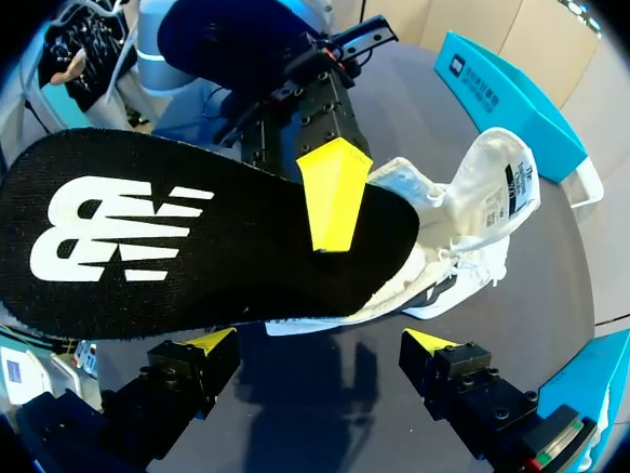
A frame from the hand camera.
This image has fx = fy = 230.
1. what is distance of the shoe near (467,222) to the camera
~138 mm
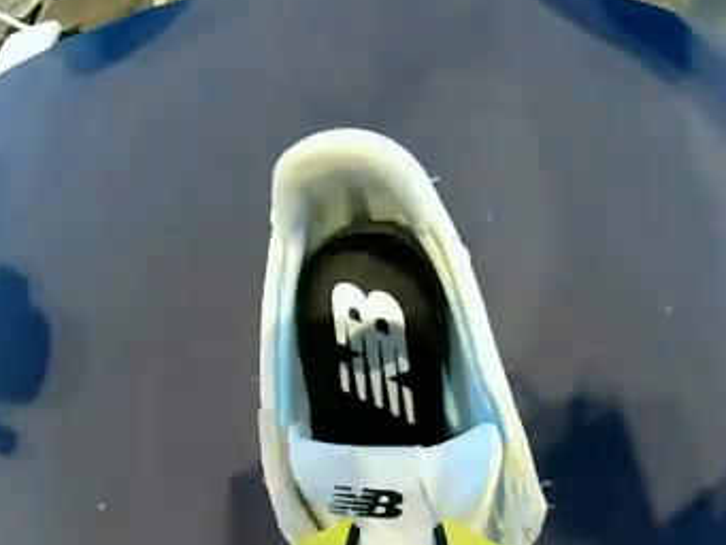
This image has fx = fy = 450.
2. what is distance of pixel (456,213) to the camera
~240 mm
